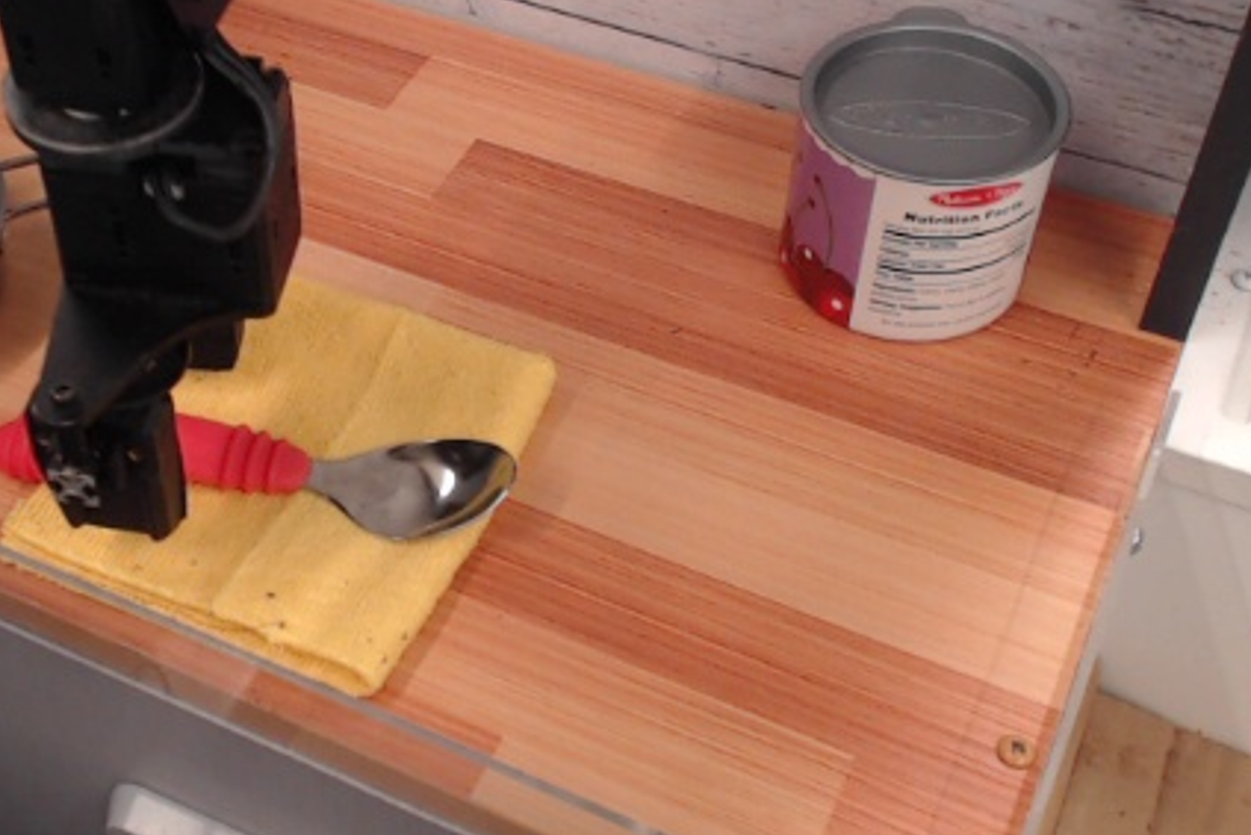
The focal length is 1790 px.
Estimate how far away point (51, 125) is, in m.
0.348
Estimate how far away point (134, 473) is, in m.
0.385
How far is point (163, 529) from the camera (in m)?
0.406
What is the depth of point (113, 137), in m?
0.346
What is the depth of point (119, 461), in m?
0.383
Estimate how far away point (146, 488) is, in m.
0.389
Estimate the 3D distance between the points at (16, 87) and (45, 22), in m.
0.020
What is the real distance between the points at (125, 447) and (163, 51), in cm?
8.5
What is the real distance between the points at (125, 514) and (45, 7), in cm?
13.0
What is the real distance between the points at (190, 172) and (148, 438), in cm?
6.0
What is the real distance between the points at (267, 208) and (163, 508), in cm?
7.9
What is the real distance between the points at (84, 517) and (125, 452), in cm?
3.8
